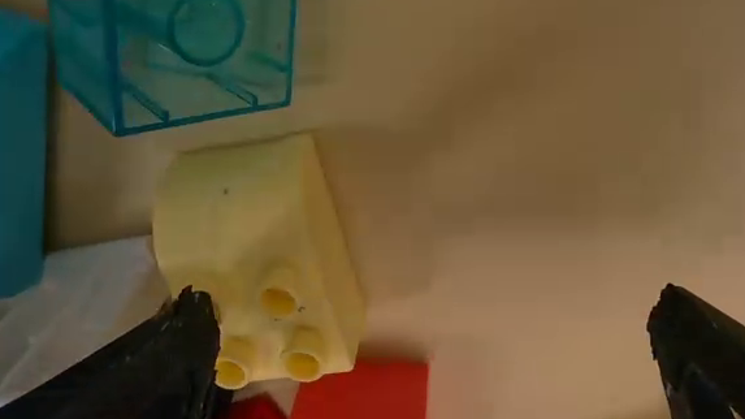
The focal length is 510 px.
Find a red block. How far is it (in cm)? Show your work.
Pixel: (362, 402)
Edges: (295, 400), (427, 400)
Apparent span = 427 − 295 = 132 px
Physical span ≈ 3.3 cm
Distance = focal length × physical span ÷ apparent span = 510 × 3.3 ÷ 132 = 12.8 cm
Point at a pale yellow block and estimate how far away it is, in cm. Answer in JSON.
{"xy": [256, 236], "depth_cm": 10.5}
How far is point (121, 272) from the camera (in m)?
0.13
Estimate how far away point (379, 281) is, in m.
0.12
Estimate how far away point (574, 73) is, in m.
0.10
